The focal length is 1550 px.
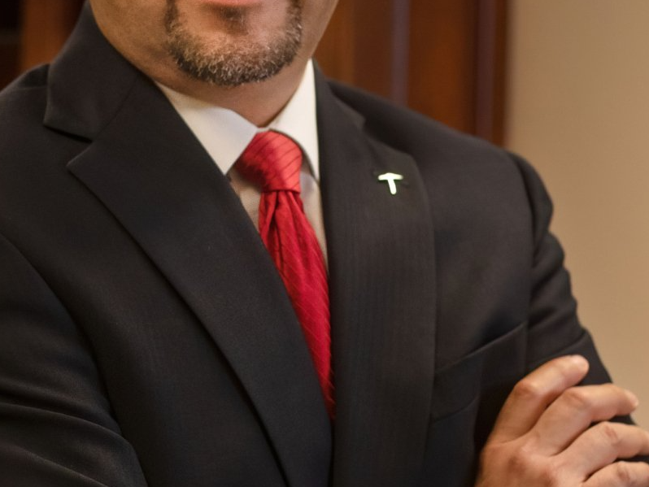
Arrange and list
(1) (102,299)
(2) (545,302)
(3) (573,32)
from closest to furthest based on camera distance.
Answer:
(1) (102,299)
(2) (545,302)
(3) (573,32)

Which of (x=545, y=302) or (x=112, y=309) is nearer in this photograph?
(x=112, y=309)

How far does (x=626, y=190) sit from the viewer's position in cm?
272

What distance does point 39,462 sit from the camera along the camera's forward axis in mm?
1136

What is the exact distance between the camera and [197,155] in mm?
1316

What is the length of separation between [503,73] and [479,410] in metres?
1.47

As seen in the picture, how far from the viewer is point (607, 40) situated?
274 cm

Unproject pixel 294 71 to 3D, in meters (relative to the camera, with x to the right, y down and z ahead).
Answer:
(-0.03, -0.16, 1.40)

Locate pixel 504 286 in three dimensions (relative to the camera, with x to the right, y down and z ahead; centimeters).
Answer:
(17, 4, 143)

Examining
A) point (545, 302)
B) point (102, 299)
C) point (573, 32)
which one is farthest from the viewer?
point (573, 32)

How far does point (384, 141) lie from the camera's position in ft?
5.06

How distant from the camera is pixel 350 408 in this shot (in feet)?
4.24

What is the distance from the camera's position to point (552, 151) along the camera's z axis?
2.81 meters

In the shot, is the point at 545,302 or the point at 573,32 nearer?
the point at 545,302

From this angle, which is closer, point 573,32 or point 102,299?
point 102,299

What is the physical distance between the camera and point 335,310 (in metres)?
1.33

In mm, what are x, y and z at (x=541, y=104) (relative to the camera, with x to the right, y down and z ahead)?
(395, -254, 2826)

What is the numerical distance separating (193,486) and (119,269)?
7.1 inches

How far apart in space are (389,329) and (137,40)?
33 cm

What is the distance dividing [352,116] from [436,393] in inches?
11.7

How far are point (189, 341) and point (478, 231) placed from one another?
35 centimetres

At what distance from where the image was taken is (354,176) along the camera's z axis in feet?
4.66

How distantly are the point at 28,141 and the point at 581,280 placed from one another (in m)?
1.65
